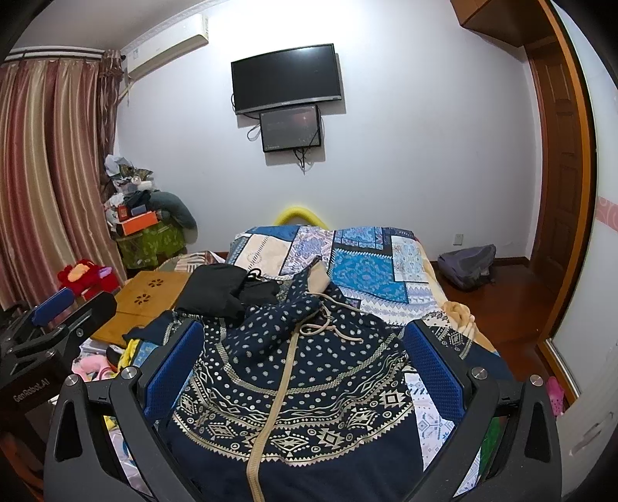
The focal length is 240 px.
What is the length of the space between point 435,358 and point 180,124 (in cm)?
209.1

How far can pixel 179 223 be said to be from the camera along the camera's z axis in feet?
5.85

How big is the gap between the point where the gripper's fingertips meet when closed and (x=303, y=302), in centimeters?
39.5

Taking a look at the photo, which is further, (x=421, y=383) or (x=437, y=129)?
(x=437, y=129)

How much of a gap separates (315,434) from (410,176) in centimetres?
163.2

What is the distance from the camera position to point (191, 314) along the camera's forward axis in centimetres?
56.8

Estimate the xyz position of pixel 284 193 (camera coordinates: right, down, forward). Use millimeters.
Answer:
(-122, -450, 1670)

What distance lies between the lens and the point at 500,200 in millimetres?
1379

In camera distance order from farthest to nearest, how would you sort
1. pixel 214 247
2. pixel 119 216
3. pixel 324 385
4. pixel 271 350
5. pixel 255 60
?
pixel 214 247, pixel 119 216, pixel 255 60, pixel 271 350, pixel 324 385

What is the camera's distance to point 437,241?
163.4 cm

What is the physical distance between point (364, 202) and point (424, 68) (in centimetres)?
114.1

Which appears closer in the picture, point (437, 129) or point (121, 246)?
point (437, 129)

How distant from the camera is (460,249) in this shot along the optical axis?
5.309ft

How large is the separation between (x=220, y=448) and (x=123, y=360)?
43.9cm

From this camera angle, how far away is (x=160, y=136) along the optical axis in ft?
5.19

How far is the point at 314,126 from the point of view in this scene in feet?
4.51

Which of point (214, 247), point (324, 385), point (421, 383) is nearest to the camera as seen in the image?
point (421, 383)

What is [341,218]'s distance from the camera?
168.8 cm

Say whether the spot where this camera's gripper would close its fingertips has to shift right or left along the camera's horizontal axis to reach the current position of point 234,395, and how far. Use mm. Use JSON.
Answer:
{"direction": "left", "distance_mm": 116}

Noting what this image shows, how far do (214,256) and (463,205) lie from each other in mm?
1754

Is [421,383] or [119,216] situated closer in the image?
[421,383]

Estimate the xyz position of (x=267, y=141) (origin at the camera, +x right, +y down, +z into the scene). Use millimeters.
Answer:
(-228, -770, 1461)

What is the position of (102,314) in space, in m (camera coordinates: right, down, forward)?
(-0.124, 0.036, 0.107)

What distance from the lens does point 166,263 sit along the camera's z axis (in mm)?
1268

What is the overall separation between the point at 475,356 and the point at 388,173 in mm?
1406

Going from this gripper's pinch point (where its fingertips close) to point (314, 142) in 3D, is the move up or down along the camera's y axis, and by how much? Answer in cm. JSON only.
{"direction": "up", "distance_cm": 77.5}

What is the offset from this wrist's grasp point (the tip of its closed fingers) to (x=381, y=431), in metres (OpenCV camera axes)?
(0.098, 0.182, 0.097)
